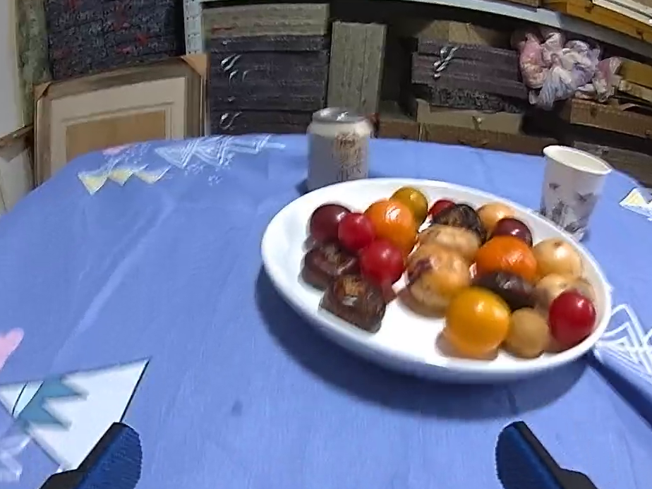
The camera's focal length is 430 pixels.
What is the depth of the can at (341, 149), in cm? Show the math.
Physical size ~ 5.9 cm
Edges: (308, 149), (367, 149)
Size in pixels = 367 - 308 = 59 px
Distance = focal length * physical size / size in pixels = 430 * 5.9 / 59 = 43.0 cm
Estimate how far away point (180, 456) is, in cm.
20.1
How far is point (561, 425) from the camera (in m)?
0.213
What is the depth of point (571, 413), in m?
0.220
